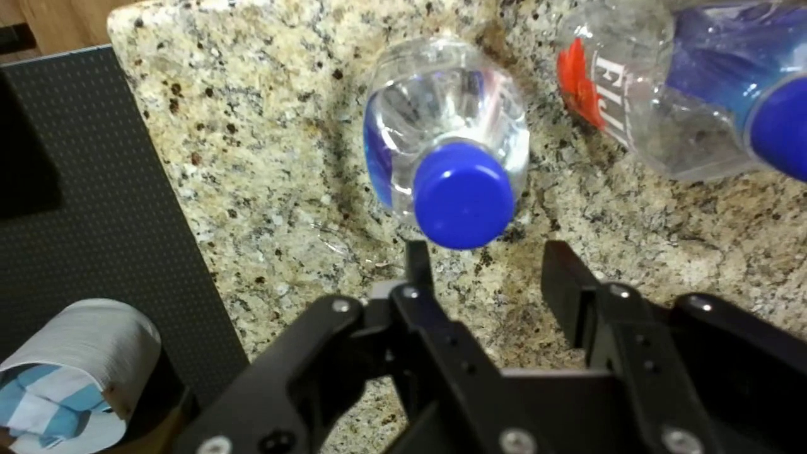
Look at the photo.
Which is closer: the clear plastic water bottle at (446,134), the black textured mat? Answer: clear plastic water bottle
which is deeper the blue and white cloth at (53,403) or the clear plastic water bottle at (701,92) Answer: blue and white cloth
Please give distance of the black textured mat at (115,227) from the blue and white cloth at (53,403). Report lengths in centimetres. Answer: 56.9
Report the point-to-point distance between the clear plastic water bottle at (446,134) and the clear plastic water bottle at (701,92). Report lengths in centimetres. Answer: 8.8
